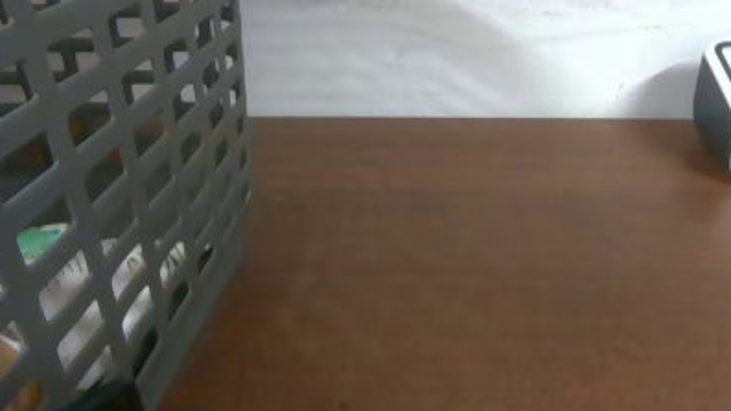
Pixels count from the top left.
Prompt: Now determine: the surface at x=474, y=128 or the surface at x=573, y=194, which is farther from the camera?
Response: the surface at x=474, y=128

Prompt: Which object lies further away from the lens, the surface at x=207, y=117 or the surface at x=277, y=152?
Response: the surface at x=277, y=152

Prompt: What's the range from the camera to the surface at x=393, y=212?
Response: 18.4 inches

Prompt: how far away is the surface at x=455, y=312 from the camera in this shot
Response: 14.2 inches

